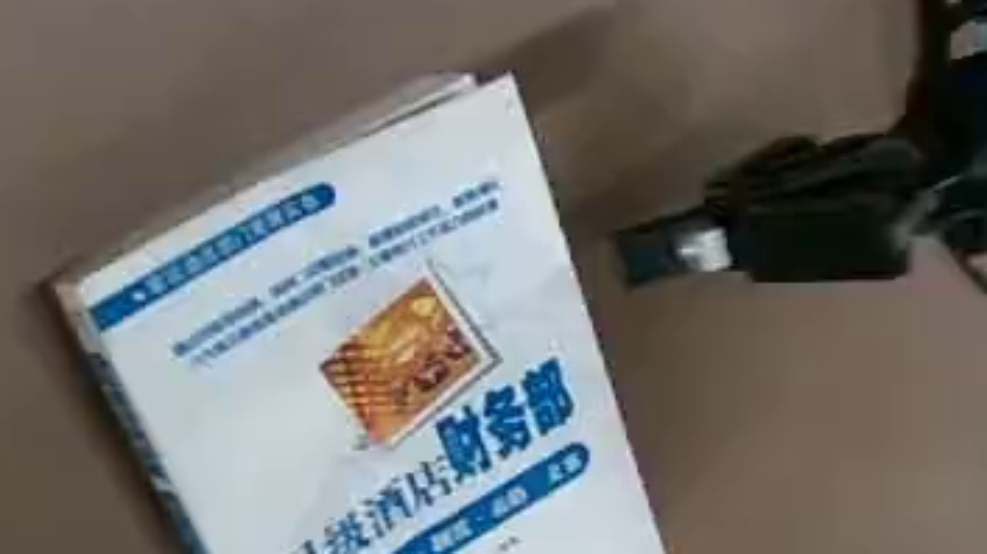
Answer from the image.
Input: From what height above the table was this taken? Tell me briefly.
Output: The camera is at 33.7 cm.
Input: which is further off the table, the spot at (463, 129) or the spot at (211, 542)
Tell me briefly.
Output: It's the spot at (463, 129).
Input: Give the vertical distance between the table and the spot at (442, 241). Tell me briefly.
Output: Its height is 3.9 cm.
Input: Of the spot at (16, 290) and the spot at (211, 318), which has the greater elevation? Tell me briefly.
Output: It's the spot at (211, 318).
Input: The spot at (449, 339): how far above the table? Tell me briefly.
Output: Its height is 3.7 cm.
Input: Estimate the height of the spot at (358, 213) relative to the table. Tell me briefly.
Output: Its height is 3.4 cm.
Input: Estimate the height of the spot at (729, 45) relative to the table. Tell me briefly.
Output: Its height is 0.0 cm.
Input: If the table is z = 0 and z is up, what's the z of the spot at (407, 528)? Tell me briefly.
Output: It's 2.6 cm up.
